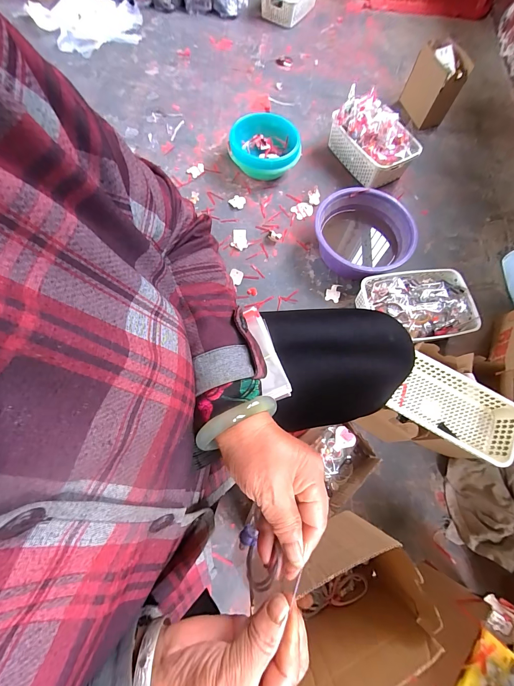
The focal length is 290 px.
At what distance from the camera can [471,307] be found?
2.615 ft

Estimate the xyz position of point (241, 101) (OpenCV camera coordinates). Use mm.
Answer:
(-63, -975, 1188)

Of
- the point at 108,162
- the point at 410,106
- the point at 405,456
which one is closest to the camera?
the point at 108,162

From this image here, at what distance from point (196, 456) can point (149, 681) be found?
0.456 feet

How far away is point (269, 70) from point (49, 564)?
1666mm

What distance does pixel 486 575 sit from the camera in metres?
0.663

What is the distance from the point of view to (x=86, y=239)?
15.2cm

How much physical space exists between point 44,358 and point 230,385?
133 millimetres

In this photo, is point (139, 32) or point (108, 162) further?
point (139, 32)

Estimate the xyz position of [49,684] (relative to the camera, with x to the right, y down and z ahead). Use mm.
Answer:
(-105, 173, 149)

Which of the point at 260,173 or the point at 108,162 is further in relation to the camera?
the point at 260,173

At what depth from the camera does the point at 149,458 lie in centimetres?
18.5

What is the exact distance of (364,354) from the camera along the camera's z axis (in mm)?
399

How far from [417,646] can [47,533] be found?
16.72 inches

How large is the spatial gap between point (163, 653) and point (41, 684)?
8.7 centimetres

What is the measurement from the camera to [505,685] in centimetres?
40.4

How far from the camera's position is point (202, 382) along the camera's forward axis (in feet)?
0.781

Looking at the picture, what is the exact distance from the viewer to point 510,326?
776 mm

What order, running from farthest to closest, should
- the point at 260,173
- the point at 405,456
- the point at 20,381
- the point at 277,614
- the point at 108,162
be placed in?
1. the point at 260,173
2. the point at 405,456
3. the point at 277,614
4. the point at 108,162
5. the point at 20,381

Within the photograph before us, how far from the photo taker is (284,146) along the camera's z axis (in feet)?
3.296

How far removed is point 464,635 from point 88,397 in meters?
0.699

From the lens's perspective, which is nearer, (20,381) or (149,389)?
(20,381)

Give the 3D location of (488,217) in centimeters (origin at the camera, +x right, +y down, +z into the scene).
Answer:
(79.1, -42.9, 100.6)
